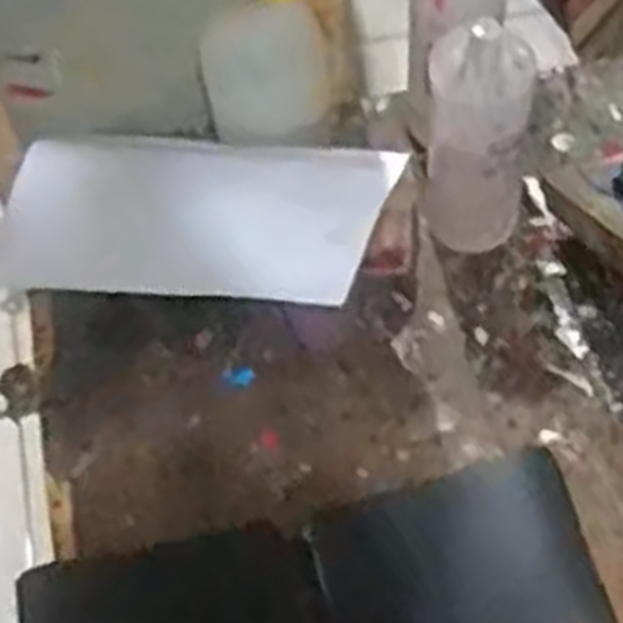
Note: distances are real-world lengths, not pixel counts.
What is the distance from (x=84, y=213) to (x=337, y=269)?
24.9 centimetres

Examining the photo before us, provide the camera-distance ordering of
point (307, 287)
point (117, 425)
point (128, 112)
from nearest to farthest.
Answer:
point (307, 287), point (117, 425), point (128, 112)

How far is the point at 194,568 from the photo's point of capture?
36.56 inches

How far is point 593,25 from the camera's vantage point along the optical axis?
194.1 centimetres

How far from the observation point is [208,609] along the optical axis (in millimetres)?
923

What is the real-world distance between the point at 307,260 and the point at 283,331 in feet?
0.44

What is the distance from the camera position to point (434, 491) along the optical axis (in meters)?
0.95

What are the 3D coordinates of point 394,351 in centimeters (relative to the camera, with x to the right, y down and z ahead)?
(7.2, 3.5, 103.0)

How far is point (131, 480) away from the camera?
0.99 m

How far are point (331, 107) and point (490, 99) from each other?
10.72 inches

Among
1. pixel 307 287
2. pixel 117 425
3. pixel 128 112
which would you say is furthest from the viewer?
pixel 128 112

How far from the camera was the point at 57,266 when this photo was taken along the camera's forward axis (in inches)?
40.24

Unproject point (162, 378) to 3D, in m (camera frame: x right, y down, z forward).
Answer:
(-0.126, 0.058, 1.036)

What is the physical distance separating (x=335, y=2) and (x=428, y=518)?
0.47 metres

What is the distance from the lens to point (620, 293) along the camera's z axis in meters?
1.05

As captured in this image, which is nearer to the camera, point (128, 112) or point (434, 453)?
point (434, 453)

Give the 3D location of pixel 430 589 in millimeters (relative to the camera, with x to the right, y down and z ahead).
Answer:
(92, 217, 911)

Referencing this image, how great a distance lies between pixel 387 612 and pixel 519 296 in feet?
1.03

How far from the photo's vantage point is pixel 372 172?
100.8 centimetres

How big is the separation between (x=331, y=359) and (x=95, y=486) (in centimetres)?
22.3

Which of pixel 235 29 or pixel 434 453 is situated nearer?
pixel 434 453

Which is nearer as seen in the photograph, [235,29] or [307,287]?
[307,287]

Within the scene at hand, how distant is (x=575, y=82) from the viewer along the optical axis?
117.8 cm
